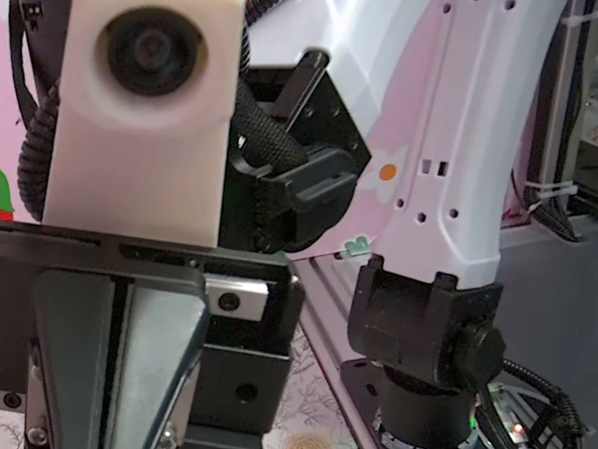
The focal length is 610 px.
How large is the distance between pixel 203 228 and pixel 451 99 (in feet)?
0.965

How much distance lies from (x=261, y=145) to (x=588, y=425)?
0.406m

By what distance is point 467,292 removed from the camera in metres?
0.451

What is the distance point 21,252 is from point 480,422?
0.459m

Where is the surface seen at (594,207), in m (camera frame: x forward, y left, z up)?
(0.847, -0.298, 0.007)

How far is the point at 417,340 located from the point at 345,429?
13.8 cm

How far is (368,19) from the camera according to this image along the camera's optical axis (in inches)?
12.80

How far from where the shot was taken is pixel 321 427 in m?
0.558

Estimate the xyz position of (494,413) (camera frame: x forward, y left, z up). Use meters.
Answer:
(0.482, -0.125, -0.125)

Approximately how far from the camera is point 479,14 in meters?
0.432

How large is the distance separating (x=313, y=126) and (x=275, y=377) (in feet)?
0.475

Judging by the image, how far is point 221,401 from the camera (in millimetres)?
182

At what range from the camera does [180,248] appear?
6.99 inches

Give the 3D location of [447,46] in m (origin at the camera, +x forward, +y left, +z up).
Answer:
(0.444, -0.077, 0.096)

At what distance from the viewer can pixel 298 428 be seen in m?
0.555

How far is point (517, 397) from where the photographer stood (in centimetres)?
58.4

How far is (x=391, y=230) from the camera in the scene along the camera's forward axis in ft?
1.529

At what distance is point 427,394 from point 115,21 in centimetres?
42.4
